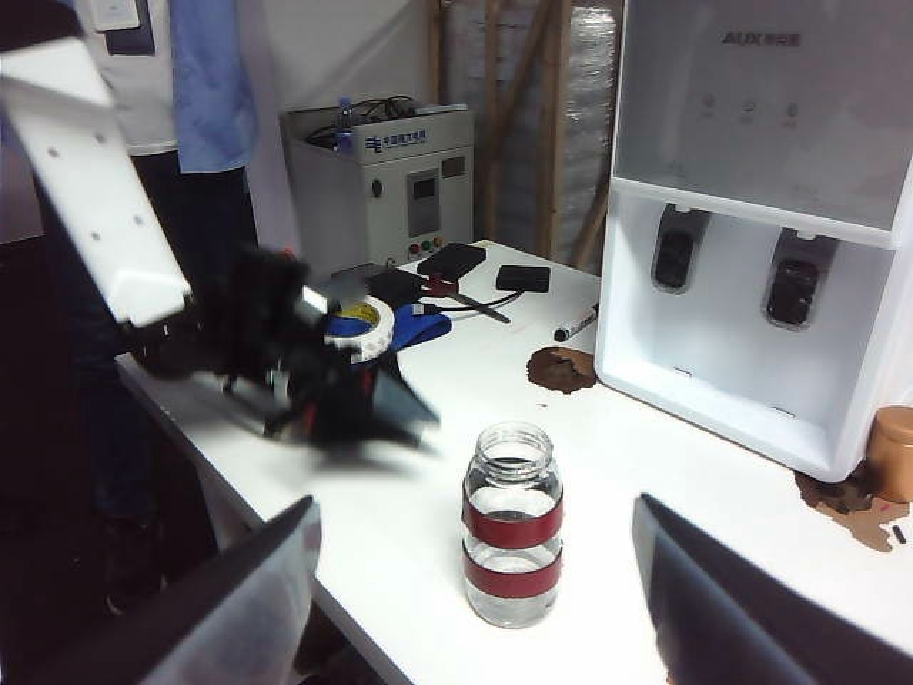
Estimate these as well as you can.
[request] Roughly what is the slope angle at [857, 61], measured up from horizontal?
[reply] around 90 degrees
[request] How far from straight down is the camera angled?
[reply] around 61 degrees
